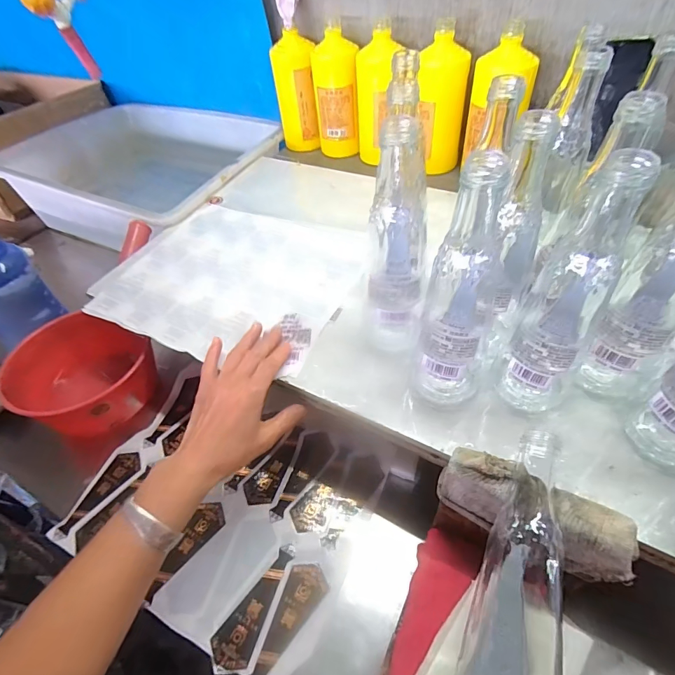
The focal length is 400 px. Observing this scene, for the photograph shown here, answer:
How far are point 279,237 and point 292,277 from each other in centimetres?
9.7

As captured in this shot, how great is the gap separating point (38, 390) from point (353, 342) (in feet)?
1.449

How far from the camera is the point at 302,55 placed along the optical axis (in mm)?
681

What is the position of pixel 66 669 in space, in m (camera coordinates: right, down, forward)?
(-0.180, 0.221, 0.265)

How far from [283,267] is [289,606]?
376 mm

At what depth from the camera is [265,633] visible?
1.165ft

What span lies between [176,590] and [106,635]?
0.330 feet

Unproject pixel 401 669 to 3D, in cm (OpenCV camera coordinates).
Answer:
(4.8, 24.9, 29.9)

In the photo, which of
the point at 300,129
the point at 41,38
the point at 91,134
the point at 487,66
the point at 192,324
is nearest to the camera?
the point at 192,324

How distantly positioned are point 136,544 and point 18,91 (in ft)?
5.074

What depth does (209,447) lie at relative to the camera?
13.61 inches

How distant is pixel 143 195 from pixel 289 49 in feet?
1.647

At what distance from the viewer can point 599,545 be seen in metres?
0.265

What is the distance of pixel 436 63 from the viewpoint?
1.857 ft

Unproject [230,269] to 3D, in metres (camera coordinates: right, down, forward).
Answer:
(-0.142, -0.090, 0.531)

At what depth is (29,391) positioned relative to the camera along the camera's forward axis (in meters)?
0.534

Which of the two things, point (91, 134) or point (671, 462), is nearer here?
point (671, 462)

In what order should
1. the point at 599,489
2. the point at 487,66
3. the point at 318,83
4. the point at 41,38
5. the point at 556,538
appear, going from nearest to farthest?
the point at 556,538 → the point at 599,489 → the point at 487,66 → the point at 318,83 → the point at 41,38

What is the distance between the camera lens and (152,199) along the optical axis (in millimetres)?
976

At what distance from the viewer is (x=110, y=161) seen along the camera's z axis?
37.49 inches

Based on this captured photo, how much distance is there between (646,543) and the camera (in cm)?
29.4

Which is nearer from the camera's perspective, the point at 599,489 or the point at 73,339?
the point at 599,489

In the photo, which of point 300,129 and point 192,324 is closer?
point 192,324
